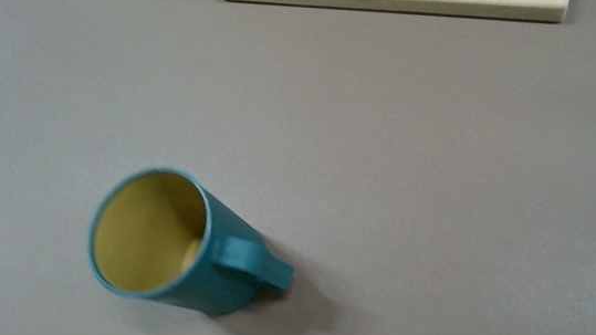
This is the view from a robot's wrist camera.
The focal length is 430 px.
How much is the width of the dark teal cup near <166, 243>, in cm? 6.9 centimetres
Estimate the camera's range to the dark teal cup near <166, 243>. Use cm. 31.4 centimetres
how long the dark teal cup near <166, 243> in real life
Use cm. 11.5 centimetres
